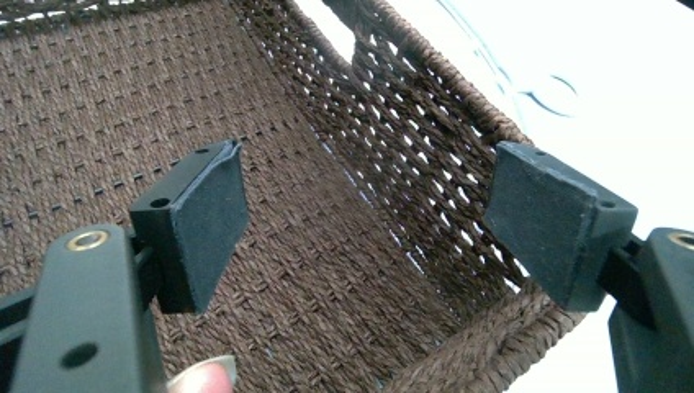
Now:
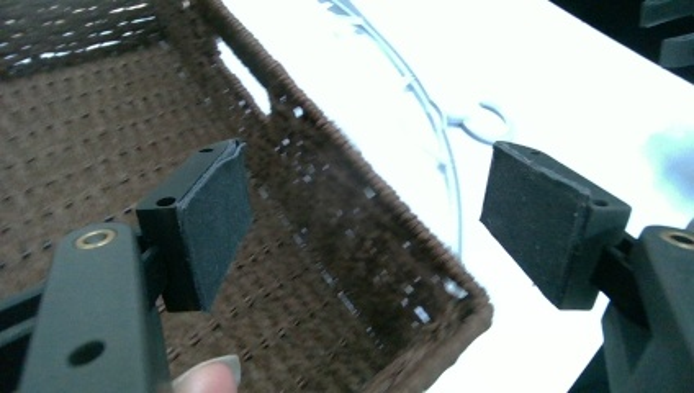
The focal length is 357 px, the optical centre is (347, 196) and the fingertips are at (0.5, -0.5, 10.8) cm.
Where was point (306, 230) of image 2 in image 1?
[372, 187]
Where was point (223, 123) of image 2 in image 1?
[286, 76]
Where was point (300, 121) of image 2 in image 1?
[394, 58]
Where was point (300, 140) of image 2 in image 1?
[386, 81]
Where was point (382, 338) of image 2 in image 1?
[450, 302]
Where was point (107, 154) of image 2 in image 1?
[172, 100]
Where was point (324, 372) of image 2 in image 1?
[394, 329]
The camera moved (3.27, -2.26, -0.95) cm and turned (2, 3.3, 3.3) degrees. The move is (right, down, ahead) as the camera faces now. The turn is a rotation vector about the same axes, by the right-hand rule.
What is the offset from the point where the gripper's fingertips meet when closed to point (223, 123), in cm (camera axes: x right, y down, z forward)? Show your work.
In image 1: (286, 76)
Lens distortion: small
Corrected for the turn = (286, 76) rotated by (-2, -3.3, -3.3) degrees = (259, 93)
Disparity in x = 259 − 223 = 36 px
Pixels from centre = 259 − 347 = -88 px
Depth = (focal length × move right − pixels from centre × move ahead) / disparity = (357 × 3.27 − (-88) × (-0.95)) / 36 = (1167.39 − 83.6) / 36 = 1083.79 / 36 = 30.1 cm
Right of the camera = (x − centre x) × depth / focal length = (223 − 347) × 30.1 / 357 = -10.5 cm
Down from the camera = (y − centre y) × depth / focal length = (123 − 196) × 30.1 / 357 = -6.2 cm
Offset = (right, down, depth) − fingertips = (-10.5, -6.2, 30.1) − (0.5, -0.5, 10.8) = (-11.0, -5.7, 19.3) cm
Between the fingers? no
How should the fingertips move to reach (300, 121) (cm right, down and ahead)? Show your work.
In image 1: (394, 58)
Lens distortion: small
Corrected for the turn = (394, 58) rotated by (-2, -3.3, -3.3) degrees = (365, 71)
Disparity in x = 365 − 300 = 65 px
Pixels from centre = 365 − 347 = 18 px
Depth = (focal length × move right − pixels from centre × move ahead) / disparity = (357 × 3.27 − 18 × (-0.95)) / 65 = (1167.39 − (-17.1)) / 65 = 1184.49 / 65 = 18.2 cm
Right of the camera = (x − centre x) × depth / focal length = (300 − 347) × 18.2 / 357 = -2.4 cm
Down from the camera = (y − centre y) × depth / focal length = (121 − 196) × 18.2 / 357 = -3.8 cm
Offset = (right, down, depth) − fingertips = (-2.4, -3.8, 18.2) − (0.5, -0.5, 10.8) = (-2.9, -3.3, 7.4) cm
Between the fingers? no
